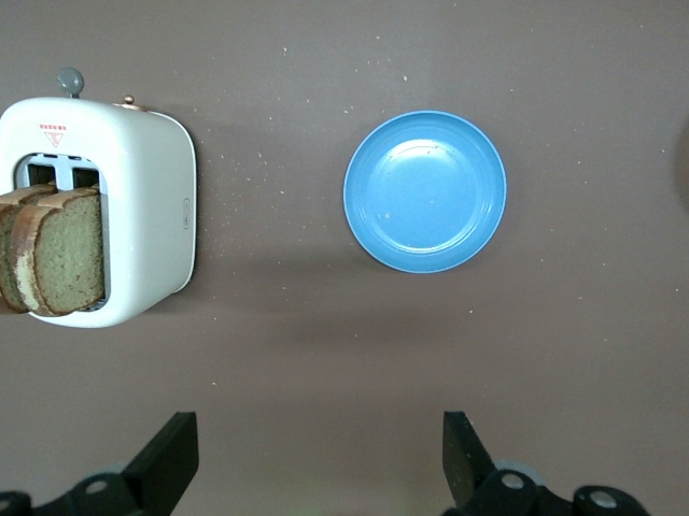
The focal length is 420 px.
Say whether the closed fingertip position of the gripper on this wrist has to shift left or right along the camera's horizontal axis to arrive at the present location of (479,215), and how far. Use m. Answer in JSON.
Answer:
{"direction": "right", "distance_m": 0.176}

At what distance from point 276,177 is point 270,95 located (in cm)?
10.1

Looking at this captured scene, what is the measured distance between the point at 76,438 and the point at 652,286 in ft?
2.839

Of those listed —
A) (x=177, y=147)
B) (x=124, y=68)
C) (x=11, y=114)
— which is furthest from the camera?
(x=124, y=68)

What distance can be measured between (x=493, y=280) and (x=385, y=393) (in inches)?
8.78

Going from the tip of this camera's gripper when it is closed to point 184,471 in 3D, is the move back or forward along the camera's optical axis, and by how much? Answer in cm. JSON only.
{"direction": "back", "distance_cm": 2.4}

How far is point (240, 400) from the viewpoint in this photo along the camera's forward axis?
61.3 centimetres

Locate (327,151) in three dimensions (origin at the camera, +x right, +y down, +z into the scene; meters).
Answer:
(-0.026, -0.141, 0.526)

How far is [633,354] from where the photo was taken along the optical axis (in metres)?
0.577

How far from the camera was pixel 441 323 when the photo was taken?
57.5 cm

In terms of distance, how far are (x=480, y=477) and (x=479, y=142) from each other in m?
0.452

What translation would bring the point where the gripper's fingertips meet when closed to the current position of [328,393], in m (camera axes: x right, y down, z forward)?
(-0.018, 0.129, 0.442)

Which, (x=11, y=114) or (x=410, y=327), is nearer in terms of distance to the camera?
(x=11, y=114)

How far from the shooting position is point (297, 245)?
1.824 feet

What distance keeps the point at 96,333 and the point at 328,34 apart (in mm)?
515

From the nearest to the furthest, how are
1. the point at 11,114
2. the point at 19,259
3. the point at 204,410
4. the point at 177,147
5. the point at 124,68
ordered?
1. the point at 19,259
2. the point at 11,114
3. the point at 177,147
4. the point at 124,68
5. the point at 204,410

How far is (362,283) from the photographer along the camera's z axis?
1.855ft

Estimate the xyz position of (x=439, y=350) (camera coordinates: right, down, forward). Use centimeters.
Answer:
(12.8, 12.4, 58.5)

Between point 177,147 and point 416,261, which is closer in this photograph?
point 177,147

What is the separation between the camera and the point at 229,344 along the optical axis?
0.592 metres

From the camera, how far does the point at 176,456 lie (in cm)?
13.2

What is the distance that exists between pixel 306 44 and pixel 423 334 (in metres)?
0.403

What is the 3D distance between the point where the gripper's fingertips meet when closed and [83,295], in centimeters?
33.1

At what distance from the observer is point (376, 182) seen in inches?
20.69

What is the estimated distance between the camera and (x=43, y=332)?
59.6cm

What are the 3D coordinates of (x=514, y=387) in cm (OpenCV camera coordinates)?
(23.8, 17.9, 59.4)

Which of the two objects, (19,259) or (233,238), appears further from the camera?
(233,238)
